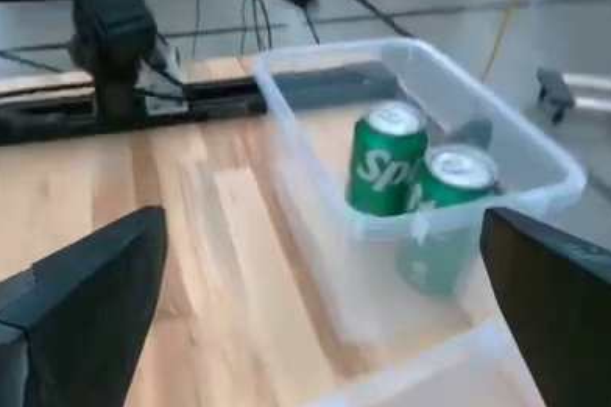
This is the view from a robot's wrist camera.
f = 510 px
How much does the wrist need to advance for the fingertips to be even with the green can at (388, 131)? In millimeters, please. 308mm in the pointing direction.
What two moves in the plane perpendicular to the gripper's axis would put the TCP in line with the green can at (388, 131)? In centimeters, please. Move 8.4cm right and 8.5cm down.
